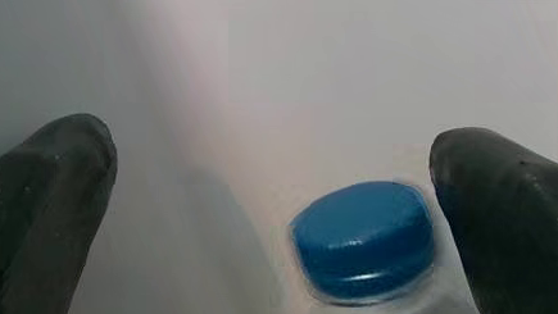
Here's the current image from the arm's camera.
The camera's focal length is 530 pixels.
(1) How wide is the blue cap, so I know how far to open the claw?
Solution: around 26 millimeters
